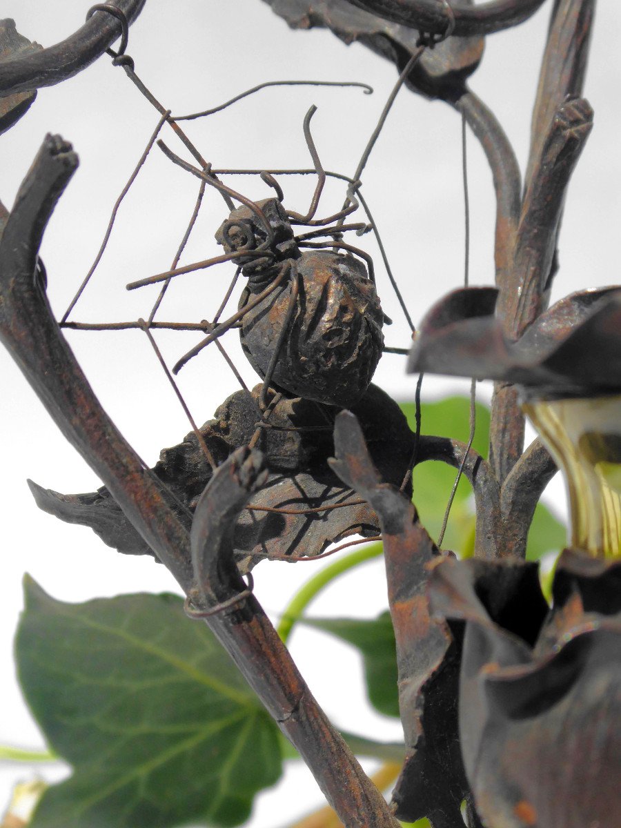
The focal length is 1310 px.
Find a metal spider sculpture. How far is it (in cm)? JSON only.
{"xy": [299, 292], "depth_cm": 27.4}
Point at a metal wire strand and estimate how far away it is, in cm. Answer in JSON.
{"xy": [113, 217], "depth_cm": 28.2}
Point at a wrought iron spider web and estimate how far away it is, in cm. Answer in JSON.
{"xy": [225, 191], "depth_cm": 28.0}
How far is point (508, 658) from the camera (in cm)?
21.7
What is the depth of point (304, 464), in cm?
30.7
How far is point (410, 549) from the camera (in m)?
0.26
